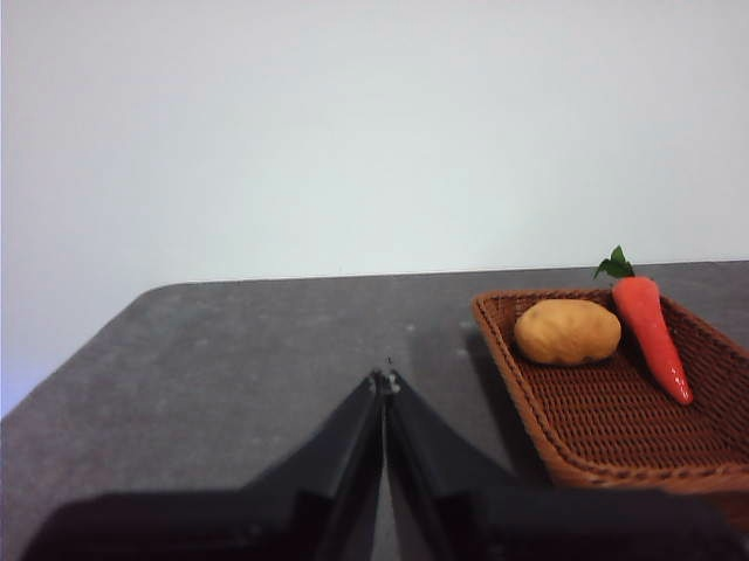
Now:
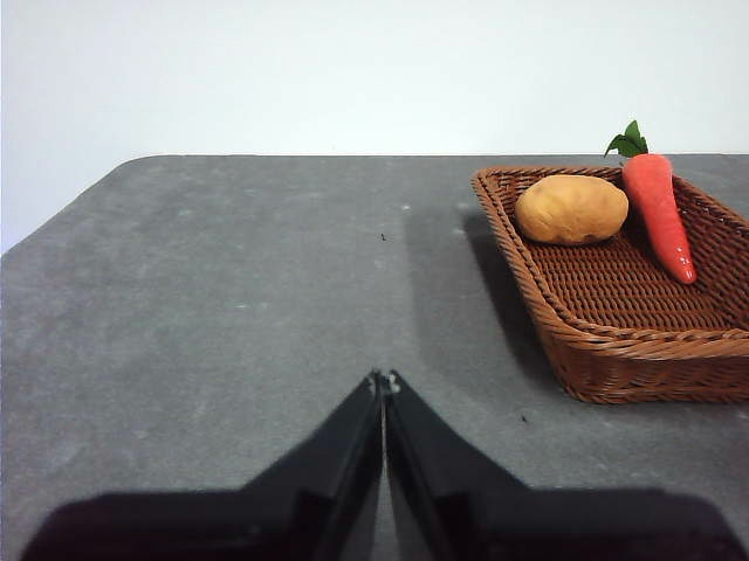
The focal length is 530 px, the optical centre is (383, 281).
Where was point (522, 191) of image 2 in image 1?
[520, 313]
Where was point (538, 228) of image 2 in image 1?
[537, 351]
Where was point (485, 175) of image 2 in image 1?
[483, 301]
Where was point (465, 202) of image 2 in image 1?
[467, 321]
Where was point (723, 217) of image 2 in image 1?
[712, 338]
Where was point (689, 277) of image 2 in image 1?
[686, 398]
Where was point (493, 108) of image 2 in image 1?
[488, 229]
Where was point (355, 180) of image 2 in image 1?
[361, 301]
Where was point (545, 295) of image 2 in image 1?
[545, 430]
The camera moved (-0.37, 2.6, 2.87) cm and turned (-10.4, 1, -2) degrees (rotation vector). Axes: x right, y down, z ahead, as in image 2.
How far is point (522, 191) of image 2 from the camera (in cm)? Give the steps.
Match in image 1: (520, 313)
Lens distortion: small
Without the rotation = (520, 313) rotated by (10.4, -1, 2) degrees = (511, 221)
Parallax in y = 221 - 191 = 30 px
Pixels from centre = 221 - 281 = -60 px
Depth = (focal length * move down - pixels from centre * move ahead) / parallax = (530 * 2.6 - (-60) * 2.87) / 30 = (1378 - (-172.2)) / 30 = 1550.2 / 30 = 51.7 cm
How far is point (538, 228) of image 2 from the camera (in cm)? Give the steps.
Match in image 1: (537, 351)
Lens distortion: small
Without the rotation = (537, 351) rotated by (10.4, -1, 2) degrees = (525, 259)
Parallax in y = 259 - 228 = 31 px
Pixels from centre = 259 - 281 = -22 px
Depth = (focal length * move down - pixels from centre * move ahead) / parallax = (530 * 2.6 - (-22) * 2.87) / 31 = (1378 - (-63.14)) / 31 = 1441.14 / 31 = 46.5 cm
